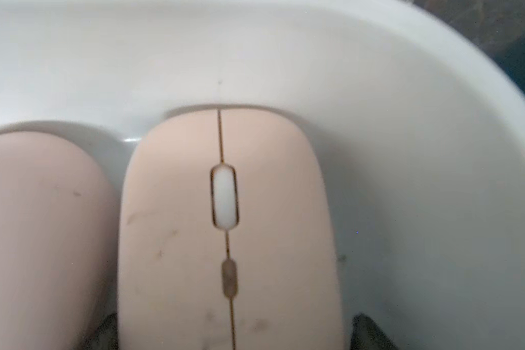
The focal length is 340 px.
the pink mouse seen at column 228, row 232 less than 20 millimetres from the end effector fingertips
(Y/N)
N
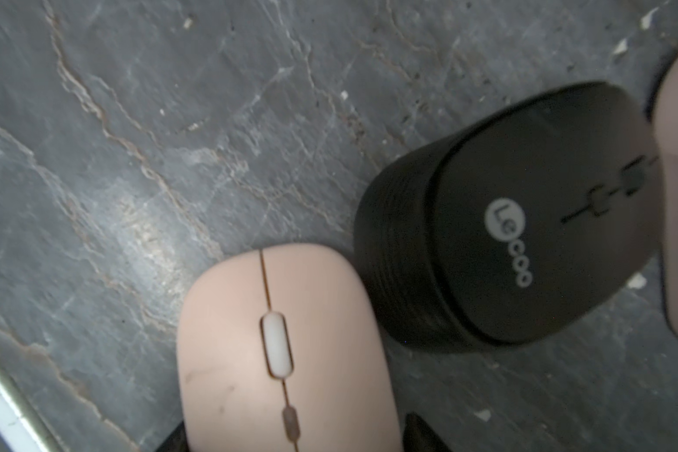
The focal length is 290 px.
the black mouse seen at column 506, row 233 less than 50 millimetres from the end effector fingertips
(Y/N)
N
